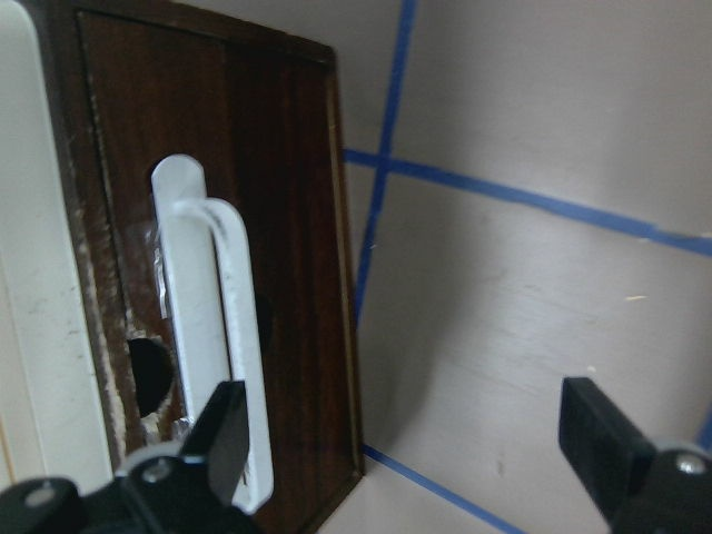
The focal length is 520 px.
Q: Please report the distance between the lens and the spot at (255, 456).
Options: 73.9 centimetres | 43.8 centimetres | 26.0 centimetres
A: 26.0 centimetres
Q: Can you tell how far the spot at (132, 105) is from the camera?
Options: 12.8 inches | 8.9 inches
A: 8.9 inches
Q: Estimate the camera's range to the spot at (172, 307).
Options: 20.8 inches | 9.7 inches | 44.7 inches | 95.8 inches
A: 9.7 inches
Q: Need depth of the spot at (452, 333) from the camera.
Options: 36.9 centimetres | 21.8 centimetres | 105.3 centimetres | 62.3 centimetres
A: 36.9 centimetres
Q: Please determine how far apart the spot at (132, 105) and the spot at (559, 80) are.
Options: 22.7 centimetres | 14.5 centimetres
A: 22.7 centimetres
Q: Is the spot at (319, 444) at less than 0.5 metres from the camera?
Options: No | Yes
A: Yes
